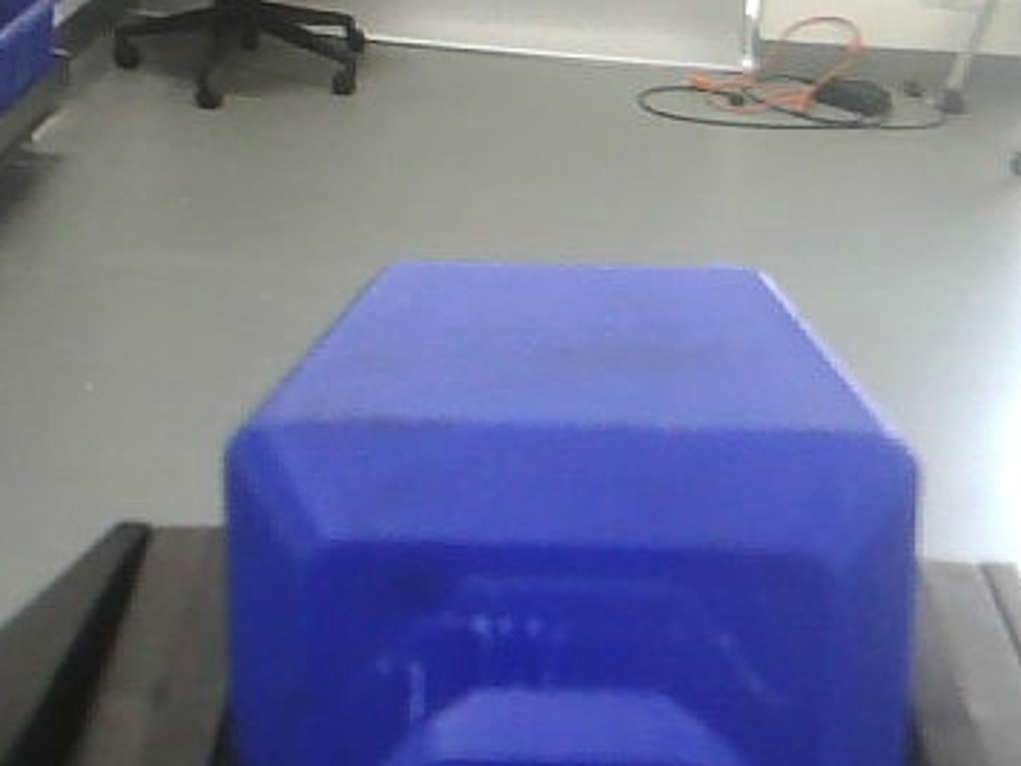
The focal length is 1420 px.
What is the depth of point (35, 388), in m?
2.07
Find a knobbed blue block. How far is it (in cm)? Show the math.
Position in the image: (575, 520)
Opposite edges: (233, 671), (907, 679)
Span in pixels = √((907 − 233)² + (679 − 671)²) = 674 px
True span ≈ 4.0 cm
Depth = focal length × true span / span in pixels = 1420 × 4.0 / 674 = 8.4 cm
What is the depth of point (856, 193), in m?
2.93
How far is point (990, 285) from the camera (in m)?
2.55
